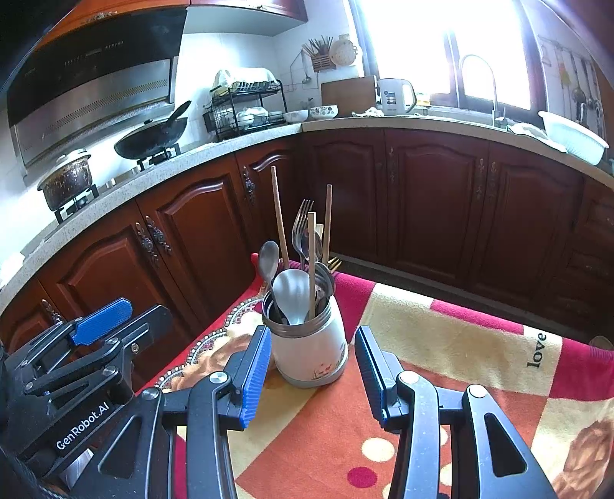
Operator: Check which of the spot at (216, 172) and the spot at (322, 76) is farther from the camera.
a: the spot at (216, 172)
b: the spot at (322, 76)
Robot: b
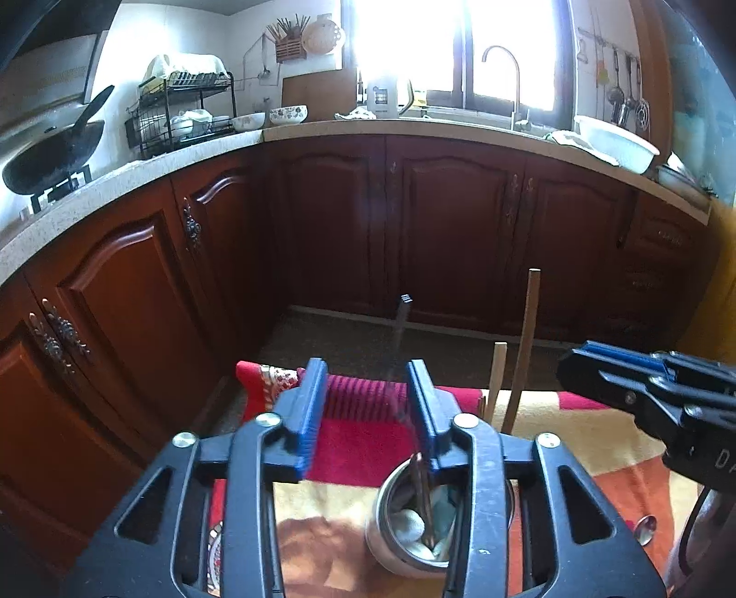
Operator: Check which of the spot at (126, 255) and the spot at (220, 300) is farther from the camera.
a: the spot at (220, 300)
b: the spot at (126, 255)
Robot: a
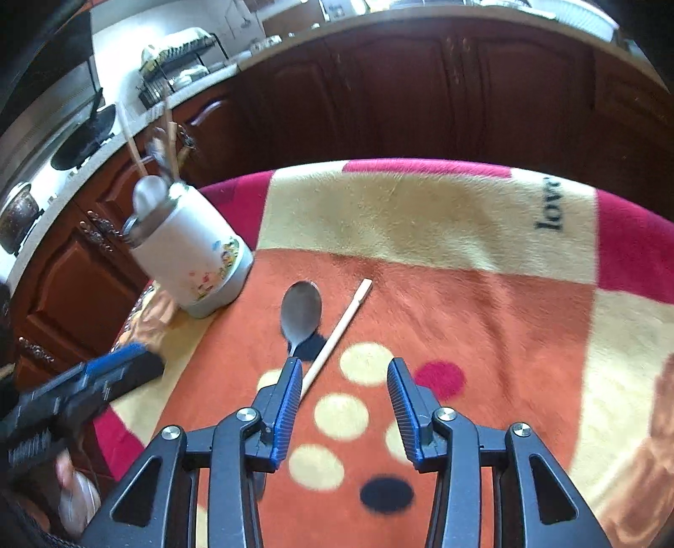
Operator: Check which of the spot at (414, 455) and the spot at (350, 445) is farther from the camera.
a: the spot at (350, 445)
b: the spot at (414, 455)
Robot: a
